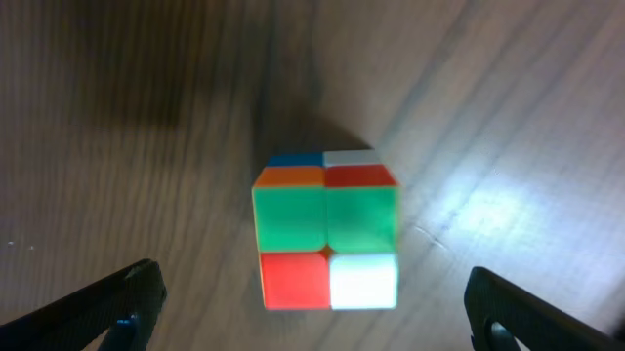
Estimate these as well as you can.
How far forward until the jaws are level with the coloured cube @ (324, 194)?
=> Approximately 2.1 cm.
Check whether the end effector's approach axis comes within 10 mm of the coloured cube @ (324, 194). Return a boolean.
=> False
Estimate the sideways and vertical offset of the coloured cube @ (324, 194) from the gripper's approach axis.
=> Right by 0.5 cm / up by 2.1 cm.
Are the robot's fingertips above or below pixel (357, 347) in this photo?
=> Above.
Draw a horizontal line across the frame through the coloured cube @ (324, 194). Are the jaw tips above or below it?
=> Below.
